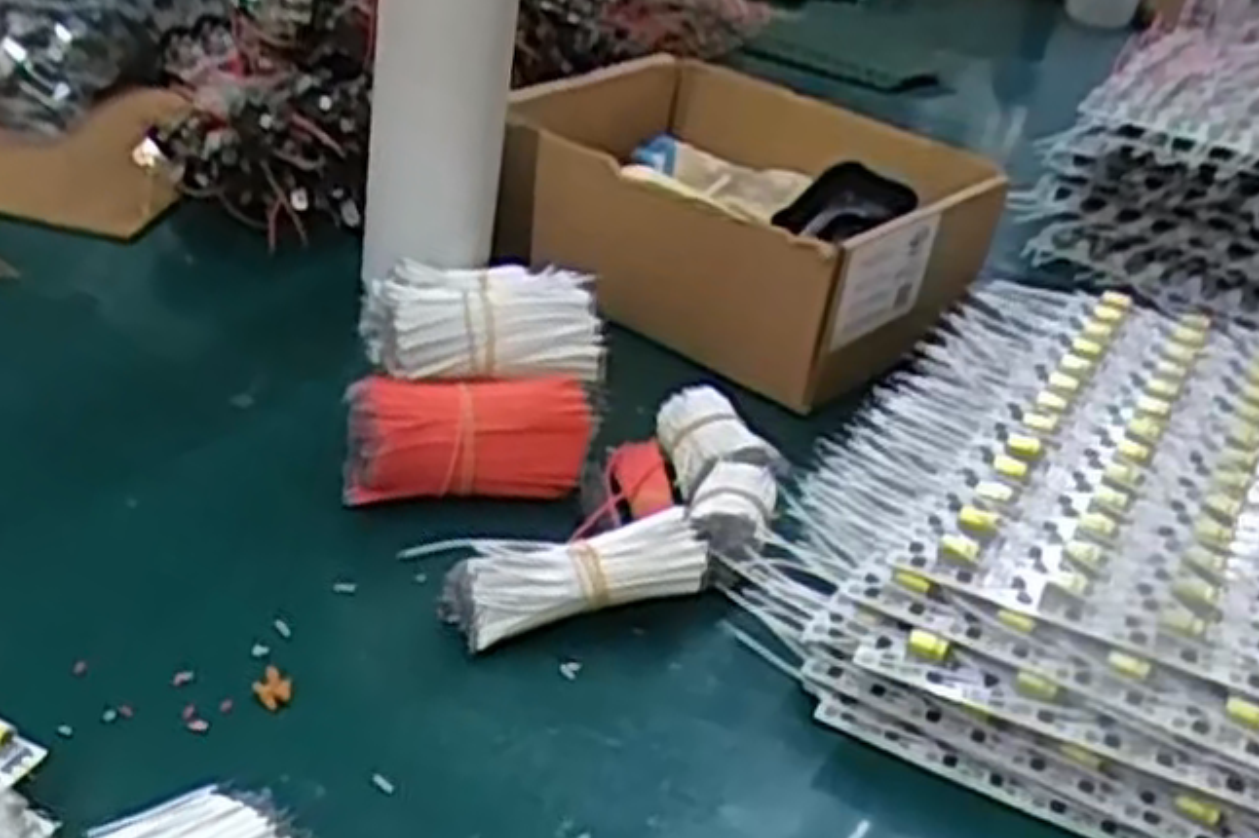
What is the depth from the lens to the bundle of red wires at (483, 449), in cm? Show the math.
Edge pixels: (347, 434), (594, 434)
Actual size parallel to the image plane ≈ 9.8 cm
Size in pixels = 594 - 347 = 247 px
Focal length ≈ 1410 px
Distance from the camera = focal length * actual size / size in pixels = 1410 * 9.8 / 247 = 55.9 cm
